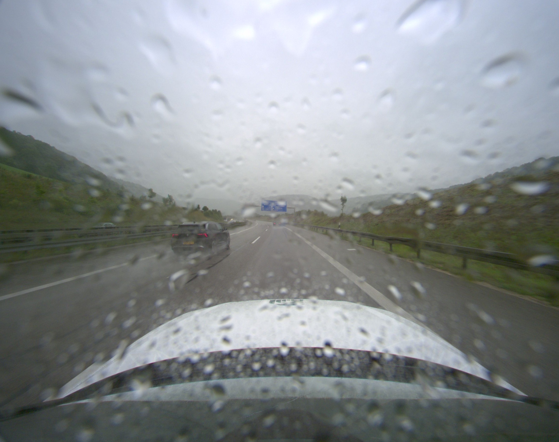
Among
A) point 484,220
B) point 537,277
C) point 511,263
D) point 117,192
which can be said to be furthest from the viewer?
point 117,192

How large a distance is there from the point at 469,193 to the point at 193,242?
18098 millimetres

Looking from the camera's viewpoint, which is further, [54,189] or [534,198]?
[54,189]

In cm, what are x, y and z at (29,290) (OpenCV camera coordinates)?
(-583, 159, 480)

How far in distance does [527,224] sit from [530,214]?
90 cm

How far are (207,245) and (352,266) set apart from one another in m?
5.49

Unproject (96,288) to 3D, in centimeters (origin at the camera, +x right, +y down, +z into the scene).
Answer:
(-423, 153, 472)

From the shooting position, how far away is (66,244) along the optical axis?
1045 cm

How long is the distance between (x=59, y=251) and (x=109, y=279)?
8.93 m

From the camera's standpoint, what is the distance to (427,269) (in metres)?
6.05

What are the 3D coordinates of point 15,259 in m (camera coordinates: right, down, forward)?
(-10.79, 1.58, 8.41)

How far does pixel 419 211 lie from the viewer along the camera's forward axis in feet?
55.9

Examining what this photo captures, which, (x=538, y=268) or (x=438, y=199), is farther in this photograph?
(x=438, y=199)

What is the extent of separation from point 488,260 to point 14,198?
5118cm

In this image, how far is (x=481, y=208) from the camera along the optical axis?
11.7m

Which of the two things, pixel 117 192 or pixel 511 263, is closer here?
pixel 511 263

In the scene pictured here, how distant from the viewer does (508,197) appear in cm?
1108

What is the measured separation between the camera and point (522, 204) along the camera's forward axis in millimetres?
9909

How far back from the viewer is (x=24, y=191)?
35137 mm

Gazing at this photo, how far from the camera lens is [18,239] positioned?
10277 millimetres

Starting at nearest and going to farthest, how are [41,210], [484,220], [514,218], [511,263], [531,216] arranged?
[511,263], [531,216], [514,218], [484,220], [41,210]

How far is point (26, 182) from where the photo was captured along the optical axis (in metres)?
39.5

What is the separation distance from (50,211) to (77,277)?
43348 millimetres
